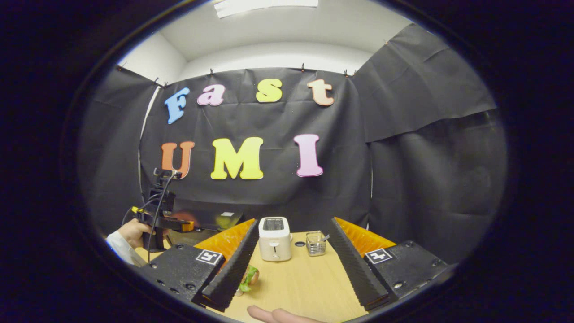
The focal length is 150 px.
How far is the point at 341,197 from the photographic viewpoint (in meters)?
0.91

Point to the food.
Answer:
(248, 278)

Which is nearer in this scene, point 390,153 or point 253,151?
point 390,153

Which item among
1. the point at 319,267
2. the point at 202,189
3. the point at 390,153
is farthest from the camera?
the point at 202,189

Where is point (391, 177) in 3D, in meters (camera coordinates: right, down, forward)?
(0.620, 0.089, 0.711)

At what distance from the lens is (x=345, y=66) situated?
999 millimetres

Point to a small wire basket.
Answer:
(315, 242)

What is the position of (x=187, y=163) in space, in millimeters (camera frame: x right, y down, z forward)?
(-745, -11, 881)

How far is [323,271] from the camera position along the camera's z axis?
38.2cm

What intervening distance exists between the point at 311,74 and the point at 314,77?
4.9 cm

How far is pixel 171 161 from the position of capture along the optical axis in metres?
0.84

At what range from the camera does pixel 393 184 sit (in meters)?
0.69

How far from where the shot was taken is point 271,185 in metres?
0.91

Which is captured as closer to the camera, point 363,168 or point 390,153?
point 390,153

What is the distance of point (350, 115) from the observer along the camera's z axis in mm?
947

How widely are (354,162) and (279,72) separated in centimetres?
98.6

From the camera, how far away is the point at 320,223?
90.0cm

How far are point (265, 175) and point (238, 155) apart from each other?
0.770 ft

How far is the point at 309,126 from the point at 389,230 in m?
0.96
